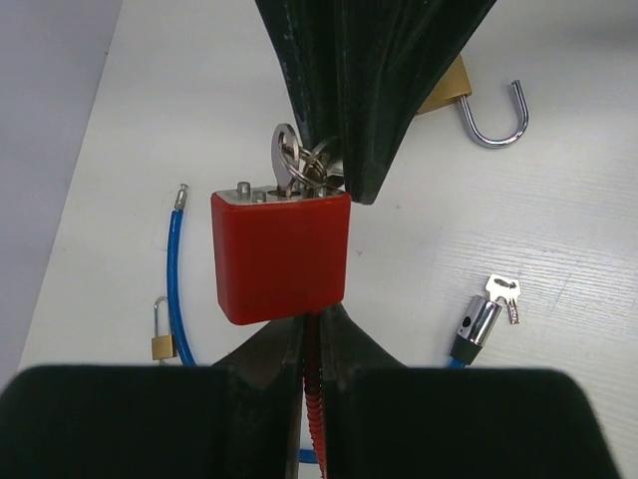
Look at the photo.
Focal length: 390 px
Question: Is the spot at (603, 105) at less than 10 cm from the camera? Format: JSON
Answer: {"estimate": false}

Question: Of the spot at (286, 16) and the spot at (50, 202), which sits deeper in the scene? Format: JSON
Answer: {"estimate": "spot at (50, 202)"}

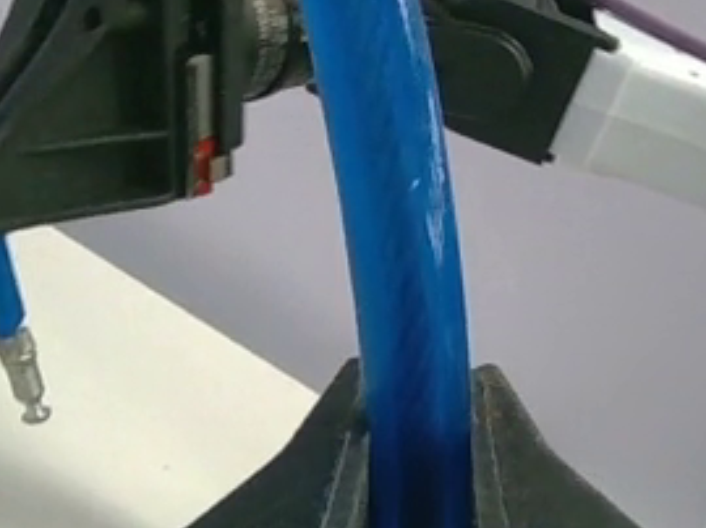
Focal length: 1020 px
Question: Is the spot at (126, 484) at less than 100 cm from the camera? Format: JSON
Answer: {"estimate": true}

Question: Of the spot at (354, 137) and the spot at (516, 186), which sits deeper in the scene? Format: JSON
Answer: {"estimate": "spot at (516, 186)"}

